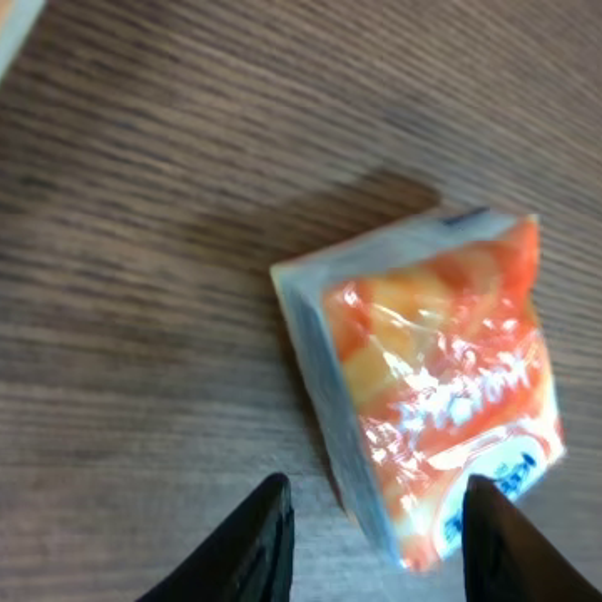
The axial distance from the jaws to the packet @ column 407, row 301 is 24 millimeters.
Seen from the wrist camera, the packet @ column 407, row 301 sits off the gripper axis vertically, at 27 millimeters up.
